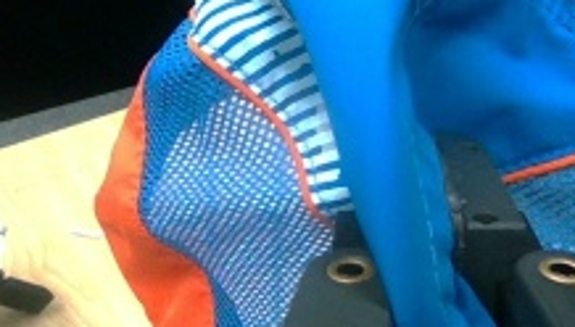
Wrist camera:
Which would the camera see as farther away: pixel (167, 109) or pixel (470, 304)?
pixel (167, 109)
Distance from pixel (470, 304) to pixel (571, 183)? Measure in mm. Digits only.
55
Range to pixel (104, 101)? Measure in mm. Digits only.
1780
Depth check: which is nearer the camera, pixel (83, 180) or pixel (571, 183)?
pixel (571, 183)
